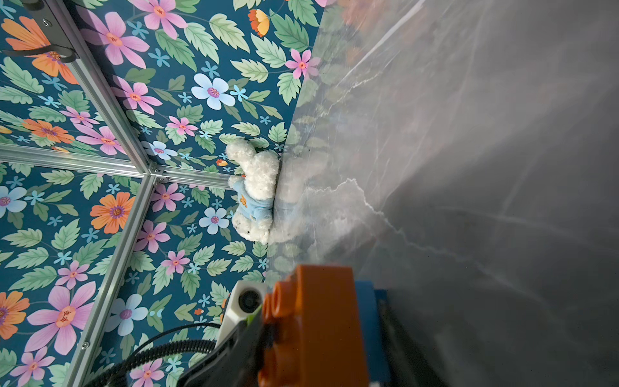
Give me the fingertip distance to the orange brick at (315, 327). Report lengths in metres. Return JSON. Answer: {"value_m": 0.032}
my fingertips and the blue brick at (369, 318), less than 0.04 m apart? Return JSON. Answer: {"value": true}
